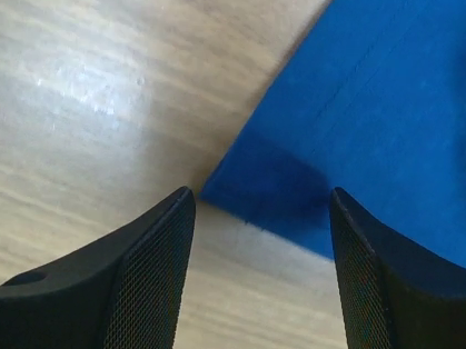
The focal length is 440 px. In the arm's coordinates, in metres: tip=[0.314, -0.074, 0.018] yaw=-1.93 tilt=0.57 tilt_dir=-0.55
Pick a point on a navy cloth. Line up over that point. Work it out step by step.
Navy cloth: at (456, 91)
Going straight down, the gripper lands at: (257, 192)
Offset right in the picture ≈ 0.068 m
Offset up in the picture ≈ 0.035 m
Picture right, in the arm's axes = (cos(yaw), sin(yaw)) = (cos(-1.93), sin(-1.93)) = (-0.352, -0.936)
Picture up, in the arm's axes = (-sin(yaw), cos(yaw)) = (0.936, -0.352)
Move = offset right × picture right + offset up × picture up = 0.068 × (-0.352, -0.936) + 0.035 × (0.936, -0.352) = (0.009, -0.076) m
New position = tip + move = (0.314, -0.074) + (0.009, -0.076) = (0.323, -0.150) m
Length of the move = √(0.009² + (-0.076)²) = 0.077 m
Lined up before moving (within 0.02 m)? 0.077 ≥ 0.02, so no
